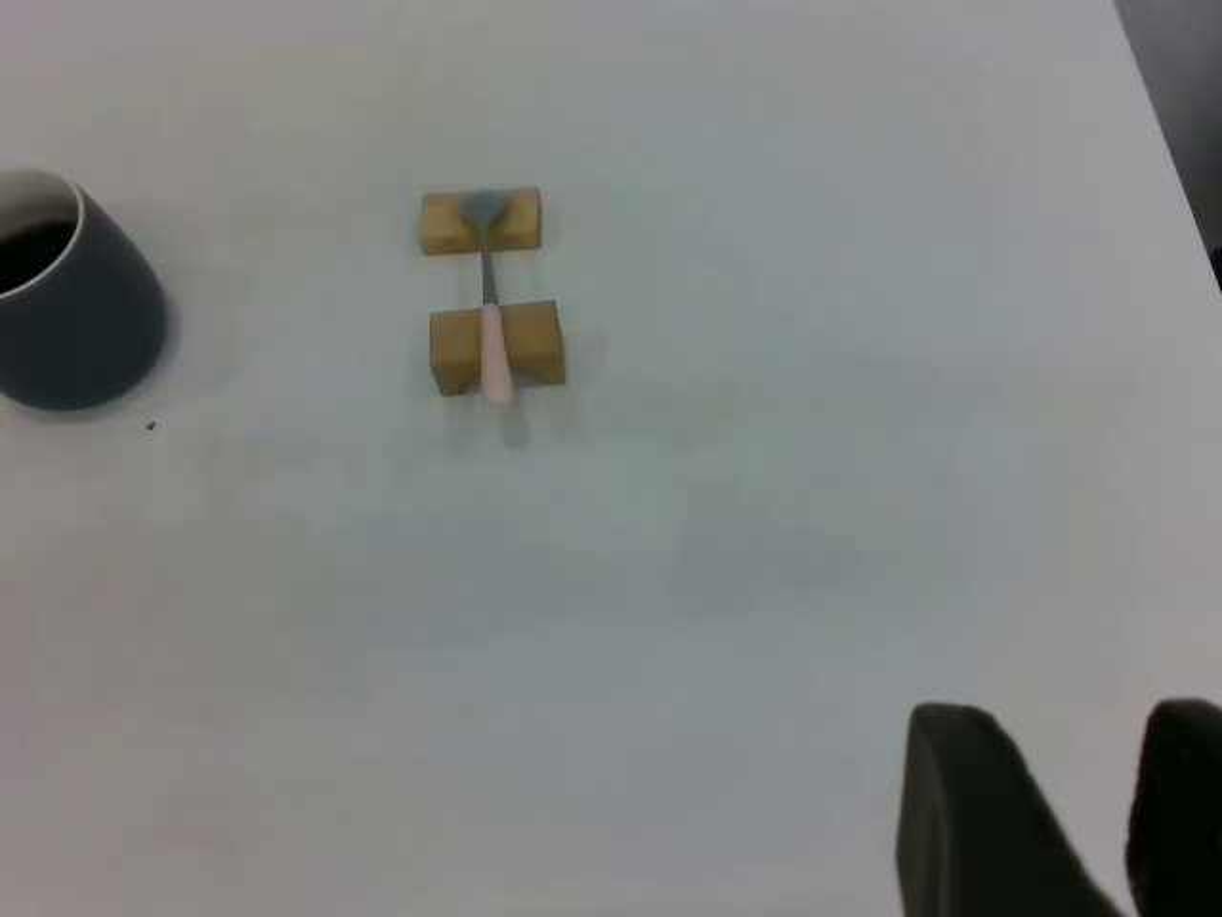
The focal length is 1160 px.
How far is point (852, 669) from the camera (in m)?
0.495
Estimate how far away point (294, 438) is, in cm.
56.6
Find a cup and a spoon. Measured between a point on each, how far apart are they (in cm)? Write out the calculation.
Cup: at (71, 316), depth ≈ 54.3 cm
Spoon: at (489, 327), depth ≈ 55.2 cm
Offset in the image plane ≈ 19.2 cm
Depth offset = 55.2 - 54.3 = 0.9 cm
Straight-line distance = √(offset in the image plane² + depth offset²) = √(19.2² + 0.9²) = 19.2 cm
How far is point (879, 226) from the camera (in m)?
0.616
